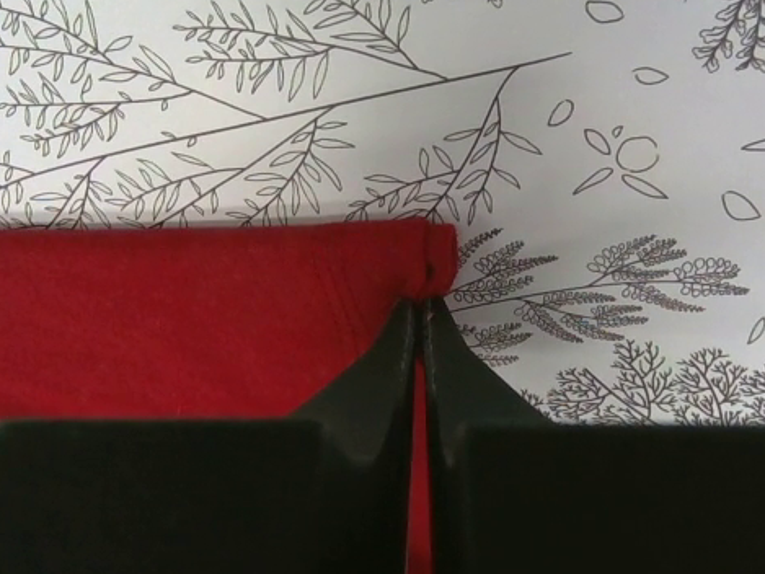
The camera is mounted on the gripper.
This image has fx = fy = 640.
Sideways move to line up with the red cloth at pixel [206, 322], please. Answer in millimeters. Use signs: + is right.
-53
